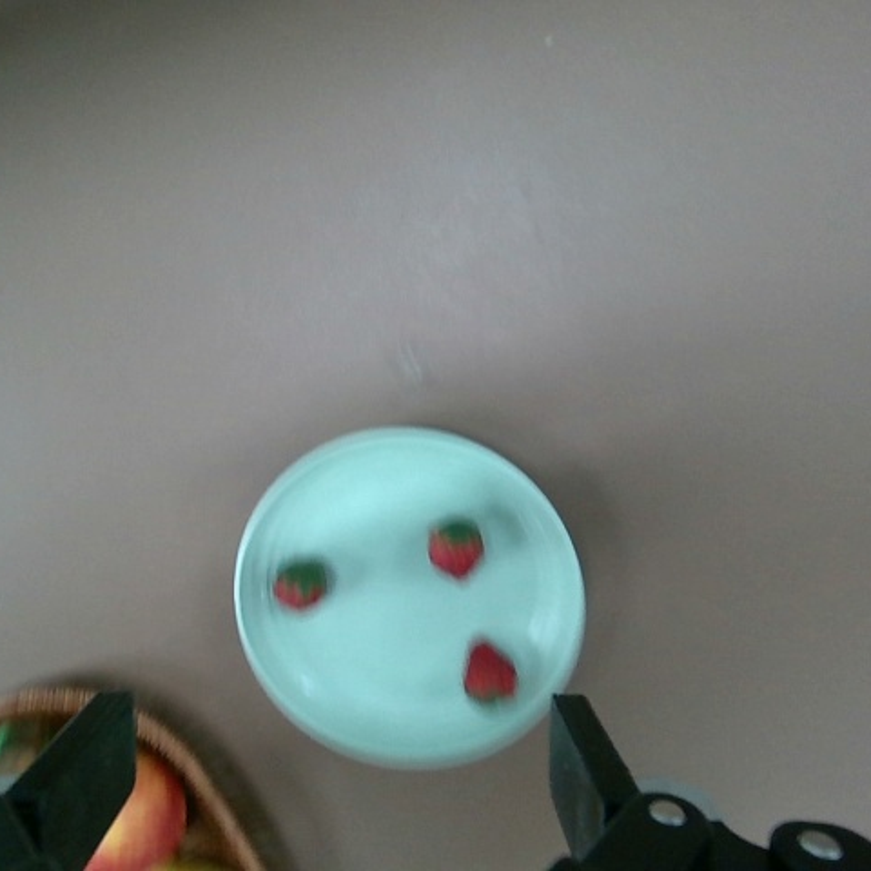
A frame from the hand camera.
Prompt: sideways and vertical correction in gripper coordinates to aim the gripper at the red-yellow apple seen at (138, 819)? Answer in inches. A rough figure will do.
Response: left 5in, down 7in

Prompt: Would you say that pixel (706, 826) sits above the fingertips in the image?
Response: no

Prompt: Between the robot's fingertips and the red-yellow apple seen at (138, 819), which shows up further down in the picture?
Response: the red-yellow apple seen at (138, 819)

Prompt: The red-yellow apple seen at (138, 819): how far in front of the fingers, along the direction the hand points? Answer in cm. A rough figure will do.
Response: 21cm

